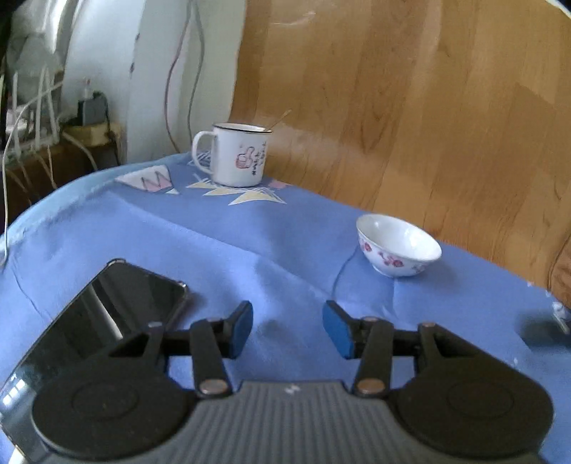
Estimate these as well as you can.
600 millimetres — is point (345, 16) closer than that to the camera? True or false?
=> True
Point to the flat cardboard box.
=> Not in this picture
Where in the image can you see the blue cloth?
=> (249, 250)
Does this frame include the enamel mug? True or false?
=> True
